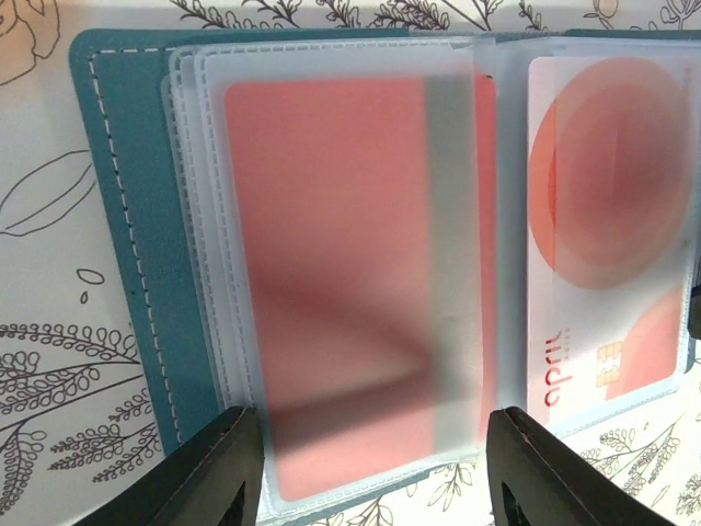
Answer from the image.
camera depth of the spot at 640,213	11.2cm
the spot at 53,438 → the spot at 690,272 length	15.4cm
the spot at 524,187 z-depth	10.1cm
